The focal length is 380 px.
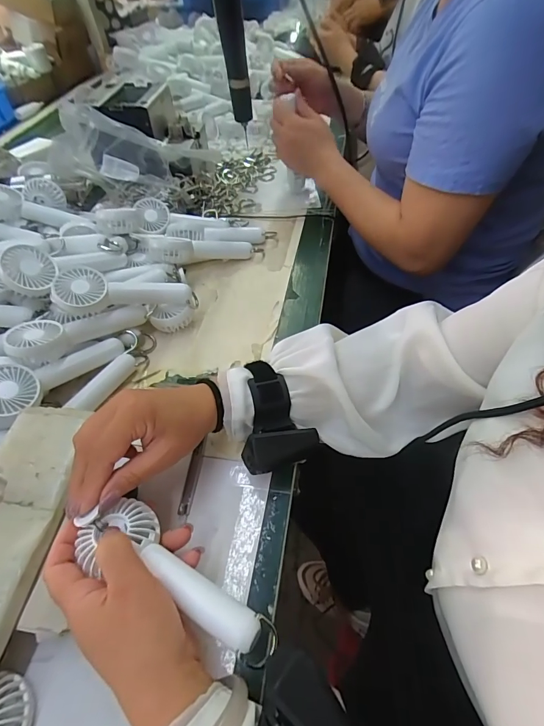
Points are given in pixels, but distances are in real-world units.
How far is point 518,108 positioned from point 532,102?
13 mm

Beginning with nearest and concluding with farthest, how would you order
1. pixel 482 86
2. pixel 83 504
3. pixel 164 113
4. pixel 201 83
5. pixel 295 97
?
1. pixel 83 504
2. pixel 482 86
3. pixel 295 97
4. pixel 164 113
5. pixel 201 83

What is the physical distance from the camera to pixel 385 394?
0.371m

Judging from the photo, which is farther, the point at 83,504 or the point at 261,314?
the point at 261,314

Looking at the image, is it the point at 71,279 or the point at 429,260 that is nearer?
the point at 71,279

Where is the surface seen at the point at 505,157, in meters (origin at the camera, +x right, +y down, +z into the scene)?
(0.255, -0.225, 0.410)

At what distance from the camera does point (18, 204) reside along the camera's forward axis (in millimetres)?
545

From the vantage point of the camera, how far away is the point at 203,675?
234 mm

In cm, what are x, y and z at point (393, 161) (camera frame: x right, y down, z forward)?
(17.2, -28.5, 53.0)

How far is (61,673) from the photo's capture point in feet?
0.910

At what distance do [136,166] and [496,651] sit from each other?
732 mm

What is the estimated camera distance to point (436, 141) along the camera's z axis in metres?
0.432

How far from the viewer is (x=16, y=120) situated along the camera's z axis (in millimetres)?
1055

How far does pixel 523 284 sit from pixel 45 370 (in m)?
0.453

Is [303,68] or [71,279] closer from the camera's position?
[71,279]

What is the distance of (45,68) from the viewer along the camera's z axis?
112.2cm

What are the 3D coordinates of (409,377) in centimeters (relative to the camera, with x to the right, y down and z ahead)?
(13.3, 1.4, 36.3)

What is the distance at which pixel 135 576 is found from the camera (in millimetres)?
238

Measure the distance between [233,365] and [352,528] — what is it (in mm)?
422

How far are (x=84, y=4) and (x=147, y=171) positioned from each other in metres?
1.135

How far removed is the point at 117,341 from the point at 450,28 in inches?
19.76

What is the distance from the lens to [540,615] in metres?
0.196

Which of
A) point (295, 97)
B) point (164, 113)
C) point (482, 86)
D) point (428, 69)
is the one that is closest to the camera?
point (482, 86)
